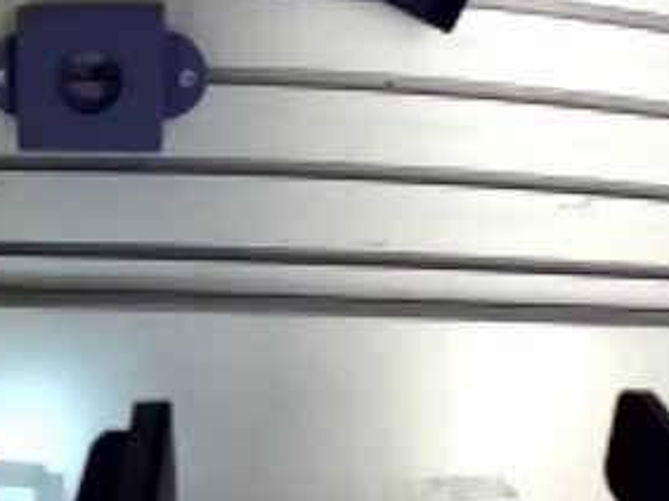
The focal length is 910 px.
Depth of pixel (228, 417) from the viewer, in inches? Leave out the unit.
20.7
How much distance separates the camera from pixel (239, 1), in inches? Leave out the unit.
18.1
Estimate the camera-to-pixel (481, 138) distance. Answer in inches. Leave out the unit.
19.6
